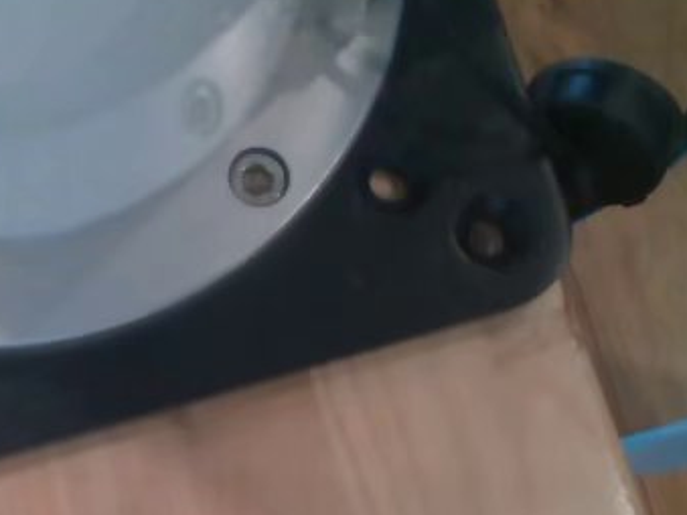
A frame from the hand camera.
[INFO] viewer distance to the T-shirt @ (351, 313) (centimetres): not visible
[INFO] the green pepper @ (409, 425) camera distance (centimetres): not in the image
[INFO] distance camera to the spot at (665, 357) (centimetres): 108.8
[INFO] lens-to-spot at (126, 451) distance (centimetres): 18.3
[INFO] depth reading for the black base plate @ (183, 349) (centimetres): 17.1
